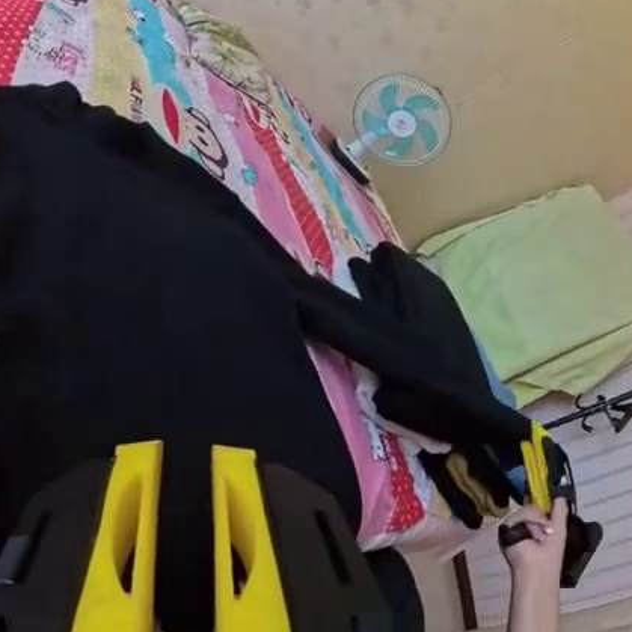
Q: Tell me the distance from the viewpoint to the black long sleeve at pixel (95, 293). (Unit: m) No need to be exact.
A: 0.30 meters.
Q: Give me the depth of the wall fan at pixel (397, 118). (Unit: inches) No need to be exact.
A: 65 inches.
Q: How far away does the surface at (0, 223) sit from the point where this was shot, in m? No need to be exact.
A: 0.26 meters.
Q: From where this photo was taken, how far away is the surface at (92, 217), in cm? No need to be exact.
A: 35 centimeters.
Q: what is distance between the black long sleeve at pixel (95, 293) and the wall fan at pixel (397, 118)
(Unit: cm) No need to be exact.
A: 161 centimeters.
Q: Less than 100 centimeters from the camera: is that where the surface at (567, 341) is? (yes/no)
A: No.
